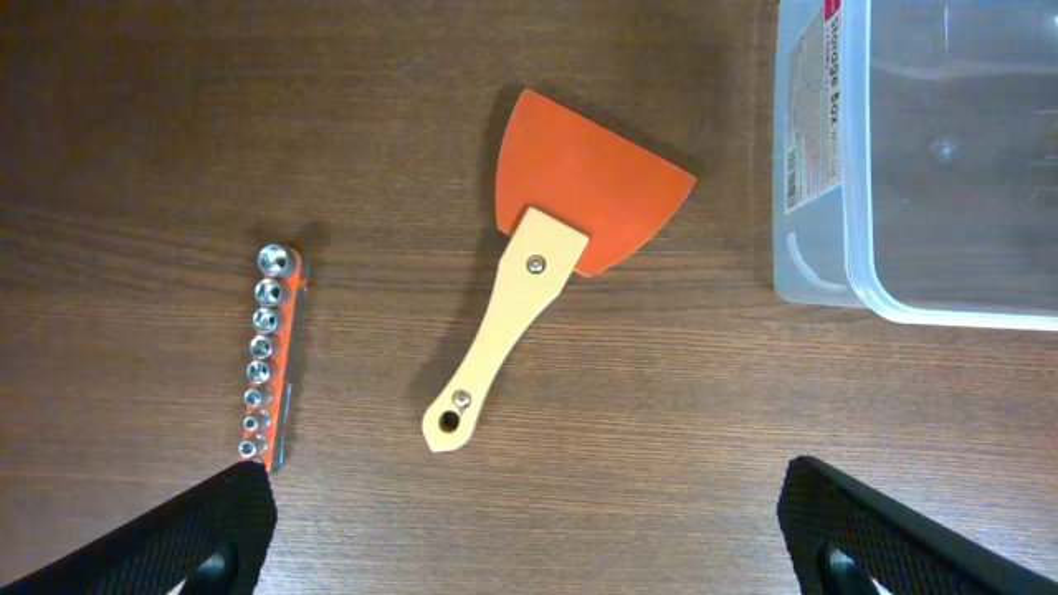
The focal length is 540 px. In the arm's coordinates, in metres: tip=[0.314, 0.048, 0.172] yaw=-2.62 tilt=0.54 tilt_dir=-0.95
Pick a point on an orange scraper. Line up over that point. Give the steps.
Orange scraper: pixel (554, 283)
Where the gripper would land: (550, 391)
Error right in the picture ≈ 0.002 m
Error up in the picture ≈ 0.054 m
Picture right, in the arm's axes = (cos(yaw), sin(yaw)) = (cos(-2.62), sin(-2.62)) = (-0.867, -0.498)
Picture up, in the arm's axes = (-sin(yaw), cos(yaw)) = (0.498, -0.867)
Move = error right · picture right + error up · picture up = 0.002 · (-0.867, -0.498) + 0.054 · (0.498, -0.867) = (0.025, -0.048) m
Goal = tip + move = (0.314, 0.048) + (0.025, -0.048) = (0.339, 0.000) m
Length of the move = √(0.025² + (-0.048)²) = 0.054 m
Already lined up (within 0.02 m)? 0.054 ≥ 0.02, so no
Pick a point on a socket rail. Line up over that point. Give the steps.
Socket rail: pixel (270, 357)
Where the gripper would land: (550, 391)
Error right in the picture ≈ -0.141 m
Error up in the picture ≈ 0.016 m
Picture right, in the arm's axes = (cos(yaw), sin(yaw)) = (cos(-2.62), sin(-2.62)) = (-0.867, -0.498)
Picture up, in the arm's axes = (-sin(yaw), cos(yaw)) = (0.498, -0.867)
Move = error right · picture right + error up · picture up = -0.141 · (-0.867, -0.498) + 0.016 · (0.498, -0.867) = (0.130, 0.056) m
Goal = tip + move = (0.314, 0.048) + (0.130, 0.056) = (0.444, 0.104) m
Length of the move = √(0.130² + 0.056²) = 0.142 m
Already lined up (within 0.02 m)? 0.142 ≥ 0.02, so no
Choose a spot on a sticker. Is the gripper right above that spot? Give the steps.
Sticker: pixel (807, 99)
Where the gripper would land: (550, 391)
Error right in the picture ≈ 0.110 m
Error up in the picture ≈ 0.129 m
Picture right, in the arm's axes = (cos(yaw), sin(yaw)) = (cos(-2.62), sin(-2.62)) = (-0.867, -0.498)
Picture up, in the arm's axes = (-sin(yaw), cos(yaw)) = (0.498, -0.867)
Move = error right · picture right + error up · picture up = 0.110 · (-0.867, -0.498) + 0.129 · (0.498, -0.867) = (-0.031, -0.167) m
Goal = tip + move = (0.314, 0.048) + (-0.031, -0.167) = (0.283, -0.119) m
Length of the move = √((-0.031)² + (-0.167)²) = 0.170 m
Lined up (within 0.02 m)? 0.170 ≥ 0.02, so no
